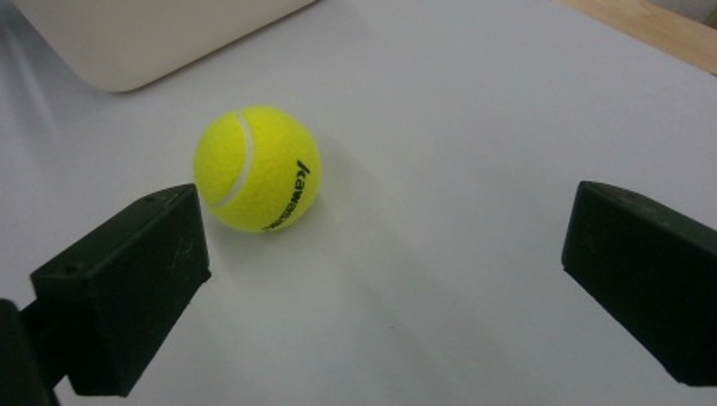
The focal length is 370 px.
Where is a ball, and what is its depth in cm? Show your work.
Location: (257, 170)
Opposite edges: (241, 110), (274, 231)
Apparent span = √((274 − 241)² + (231 − 110)²) = 125 px
Physical span ≈ 6.2 cm
Depth = focal length × physical span / apparent span = 370 × 6.2 / 125 = 18.4 cm
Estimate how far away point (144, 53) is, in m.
0.265
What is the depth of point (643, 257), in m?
0.071
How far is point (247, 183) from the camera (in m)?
0.168
